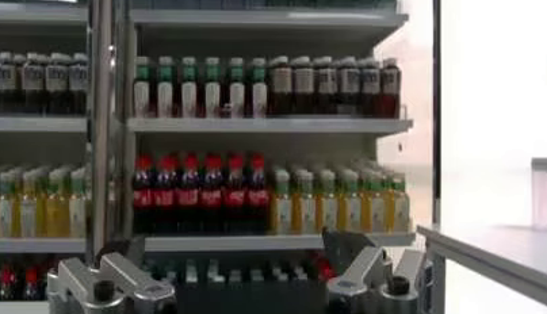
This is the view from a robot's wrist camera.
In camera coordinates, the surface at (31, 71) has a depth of 127.2 centimetres.
